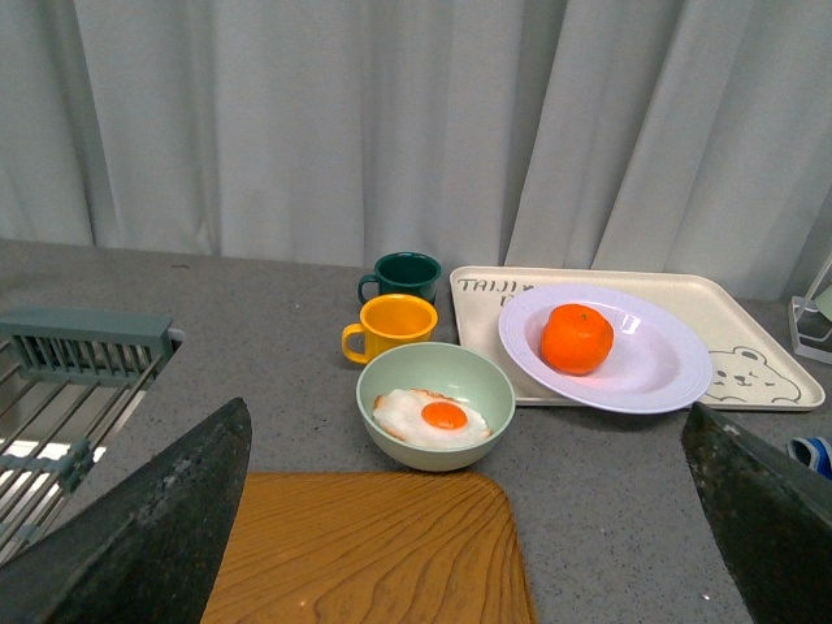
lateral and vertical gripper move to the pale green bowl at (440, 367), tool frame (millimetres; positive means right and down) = [14, 222]
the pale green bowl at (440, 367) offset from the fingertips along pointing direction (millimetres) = 330
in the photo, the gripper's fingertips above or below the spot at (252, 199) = below
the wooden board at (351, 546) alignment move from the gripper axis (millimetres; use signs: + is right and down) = [-55, 252]
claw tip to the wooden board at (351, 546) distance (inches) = 11.8
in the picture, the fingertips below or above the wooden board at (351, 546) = above
